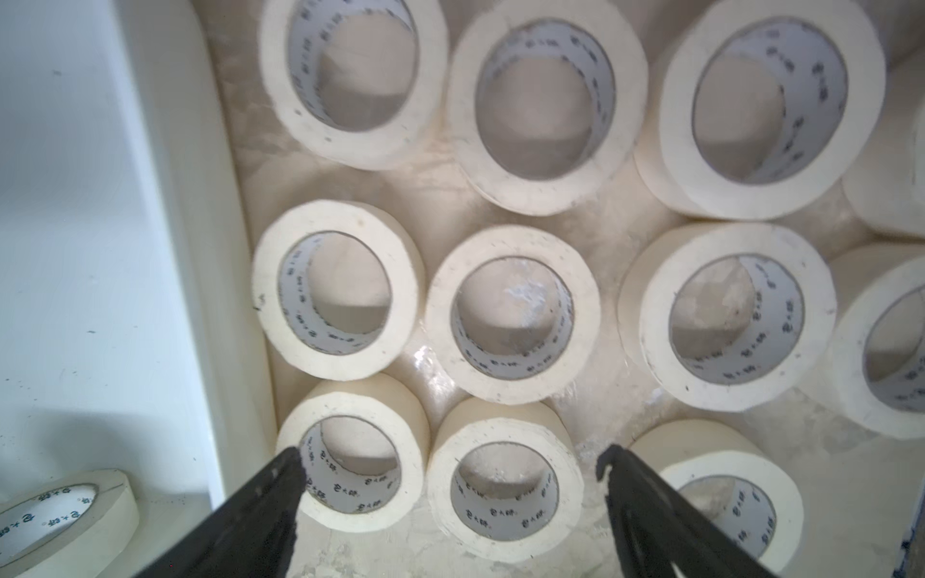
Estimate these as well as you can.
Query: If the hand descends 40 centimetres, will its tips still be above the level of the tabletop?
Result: nope
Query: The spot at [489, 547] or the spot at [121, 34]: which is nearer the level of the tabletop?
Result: the spot at [489, 547]
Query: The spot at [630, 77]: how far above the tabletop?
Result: 3.7 centimetres
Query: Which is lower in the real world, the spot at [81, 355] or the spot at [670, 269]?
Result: the spot at [81, 355]
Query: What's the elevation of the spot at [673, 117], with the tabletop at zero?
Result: 3.7 centimetres
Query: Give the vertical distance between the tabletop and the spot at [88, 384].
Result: 0.0 centimetres
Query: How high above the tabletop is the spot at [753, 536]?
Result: 2.2 centimetres
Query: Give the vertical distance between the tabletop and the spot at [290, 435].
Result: 3.8 centimetres
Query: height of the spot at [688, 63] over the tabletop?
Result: 3.7 centimetres
